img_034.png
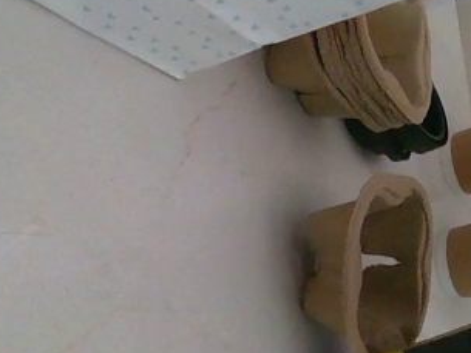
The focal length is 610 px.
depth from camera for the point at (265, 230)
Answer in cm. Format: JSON {"estimate_cm": 33.9}
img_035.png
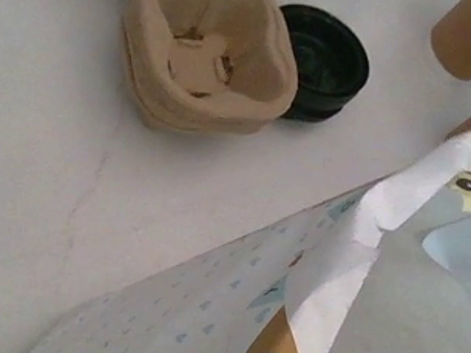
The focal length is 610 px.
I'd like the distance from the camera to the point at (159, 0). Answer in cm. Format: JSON {"estimate_cm": 38.9}
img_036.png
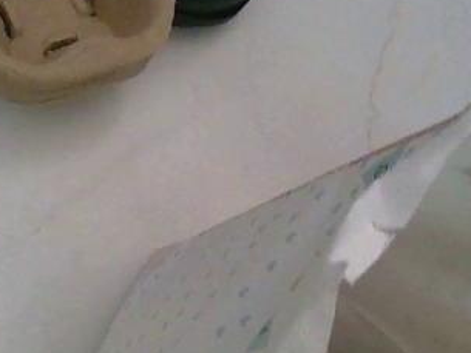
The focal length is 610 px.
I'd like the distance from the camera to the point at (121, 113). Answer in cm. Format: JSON {"estimate_cm": 36.1}
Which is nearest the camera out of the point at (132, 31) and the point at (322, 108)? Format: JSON {"estimate": "point at (132, 31)"}
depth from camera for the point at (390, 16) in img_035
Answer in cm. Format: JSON {"estimate_cm": 60.0}
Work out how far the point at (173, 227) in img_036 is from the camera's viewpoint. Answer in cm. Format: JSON {"estimate_cm": 35.4}
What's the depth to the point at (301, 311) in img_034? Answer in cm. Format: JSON {"estimate_cm": 35.3}
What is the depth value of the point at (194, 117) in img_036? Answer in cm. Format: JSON {"estimate_cm": 37.9}
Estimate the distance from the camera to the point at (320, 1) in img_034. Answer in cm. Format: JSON {"estimate_cm": 24.2}
